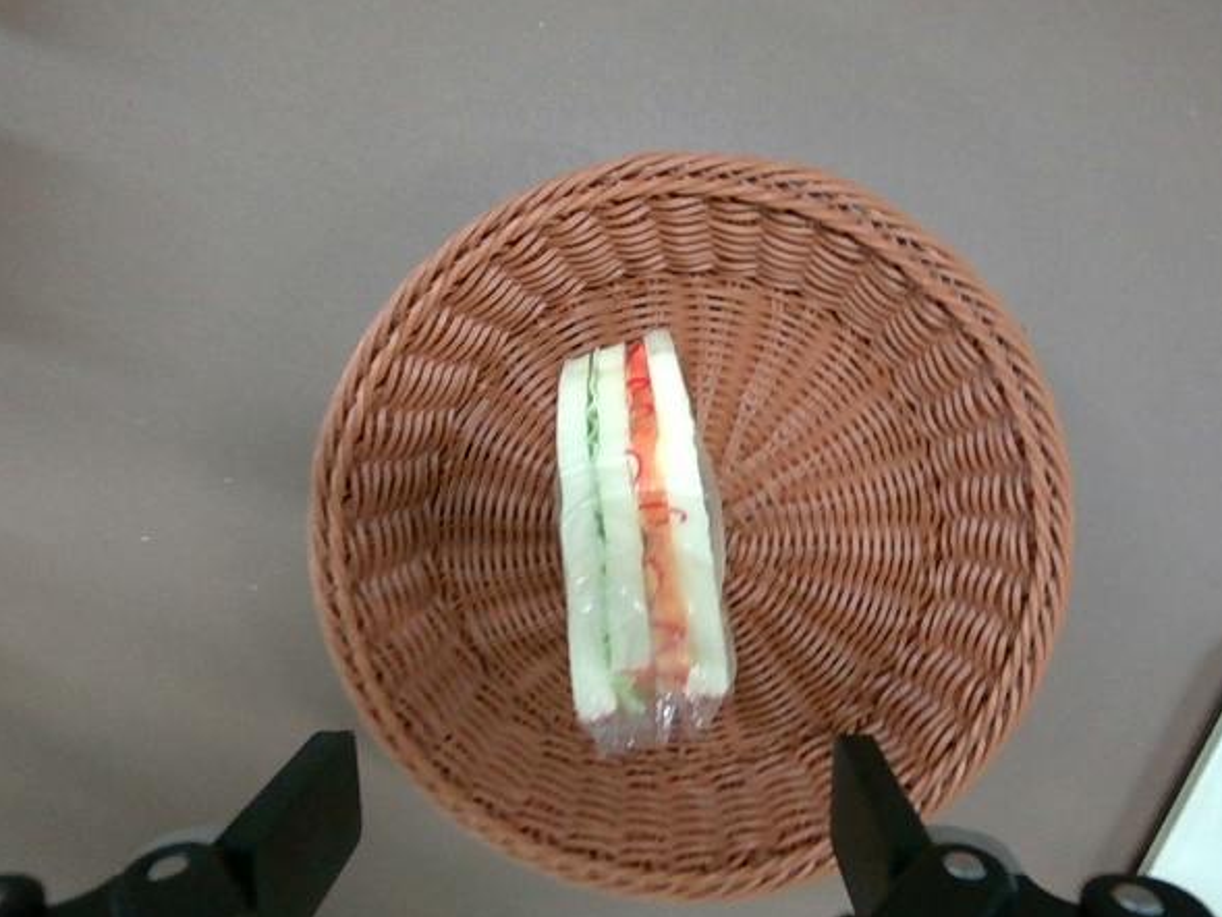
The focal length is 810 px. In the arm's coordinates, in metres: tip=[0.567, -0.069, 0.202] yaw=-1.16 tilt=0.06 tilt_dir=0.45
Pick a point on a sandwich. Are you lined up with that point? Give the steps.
Sandwich: at (640, 542)
Going straight down, the gripper lands at: (620, 631)
Offset right in the image ≈ 0.006 m
Offset up in the image ≈ 0.024 m
Image right, in the arm's axes = (cos(yaw), sin(yaw)) = (cos(-1.16), sin(-1.16)) = (0.399, -0.917)
Image up, in the arm's axes = (-sin(yaw), cos(yaw)) = (0.917, 0.399)
Move = offset right · image right + offset up · image up = 0.006 · (0.399, -0.917) + 0.024 · (0.917, 0.399) = (0.024, 0.004) m
New position = tip + move = (0.567, -0.069) + (0.024, 0.004) = (0.591, -0.065) m
Distance to move = √(0.024² + 0.004²) = 0.024 m
Lined up (within 0.02 m)? 0.024 ≥ 0.02, so no
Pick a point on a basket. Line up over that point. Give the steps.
Basket: at (905, 353)
Going straight down, the gripper lands at: (620, 631)
Offset right in the image ≈ 0.113 m
Offset up in the image ≈ 0.087 m
Image right, in the arm's axes = (cos(yaw), sin(yaw)) = (cos(-1.16), sin(-1.16)) = (0.399, -0.917)
Image up, in the arm's axes = (-sin(yaw), cos(yaw)) = (0.917, 0.399)
Move = offset right · image right + offset up · image up = 0.113 · (0.399, -0.917) + 0.087 · (0.917, 0.399) = (0.125, -0.069) m
New position = tip + move = (0.567, -0.069) + (0.125, -0.069) = (0.692, -0.138) m
Distance to move = √(0.125² + (-0.069)²) = 0.143 m
Lined up before moving (within 0.02 m)? 0.143 ≥ 0.02, so no
